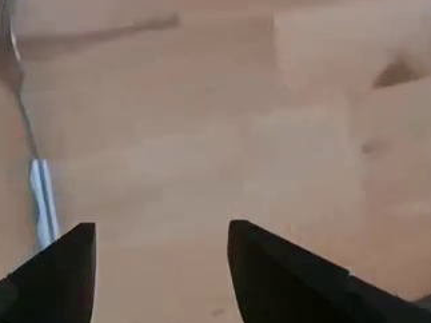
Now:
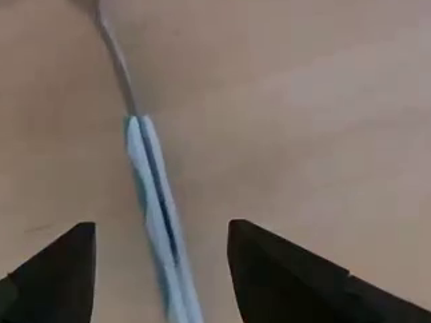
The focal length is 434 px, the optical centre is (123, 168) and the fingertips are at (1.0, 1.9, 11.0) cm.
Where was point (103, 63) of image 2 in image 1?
[18, 123]
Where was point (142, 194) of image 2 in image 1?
[35, 213]
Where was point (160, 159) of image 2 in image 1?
[50, 190]
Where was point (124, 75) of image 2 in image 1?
[31, 131]
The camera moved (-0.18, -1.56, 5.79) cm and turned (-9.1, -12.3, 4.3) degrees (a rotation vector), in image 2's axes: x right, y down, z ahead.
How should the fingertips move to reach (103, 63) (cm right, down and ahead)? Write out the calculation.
Same point in image 1: (18, 123)
Lens distortion: small
Without the rotation = (18, 123) rotated by (9.1, 12.3, -4.3) degrees = (106, 58)
Parallax in y = 58 - 63 = -5 px, too small to triangulate
Depth ≈ 11.0 cm
Right of the camera = (x - centre x) * depth / focal length = (103 - 123) * 11.0 / 434 = -0.5 cm
Down from the camera = (y - centre y) * depth / focal length = (63 - 168) * 11.0 / 434 = -2.7 cm
From the fingertips = (right, down, depth) - fingertips = (-0.5, -2.7, 11.0) - (1.0, 1.9, 11.0) = (-1.5, -4.6, 0.0) cm
If I closed now, would that point be between the fingertips? no
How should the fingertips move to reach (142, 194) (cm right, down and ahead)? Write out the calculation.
Same point in image 1: (35, 213)
Lens distortion: small
Without the rotation = (35, 213) rotated by (9.1, 12.3, -4.3) degrees = (131, 146)
Parallax in y = 146 - 194 = -48 px
Pixels from centre = 146 - 168 = -22 px
Depth = (focal length * move down - pixels from centre * move ahead) / parallax = (434 * (-1.56) - (-22) * 5.79) / (-48) = (-677.04 - (-127.38)) / (-48) = -549.66 / (-48) = 11.5 cm
Right of the camera = (x - centre x) * depth / focal length = (142 - 123) * 11.5 / 434 = 0.5 cm
Down from the camera = (y - centre y) * depth / focal length = (194 - 168) * 11.5 / 434 = 0.7 cm
From the fingertips = (right, down, depth) - fingertips = (0.5, 0.7, 11.5) - (1.0, 1.9, 11.0) = (-0.5, -1.2, 0.5) cm
If I closed now, would that point be between the fingertips? maybe
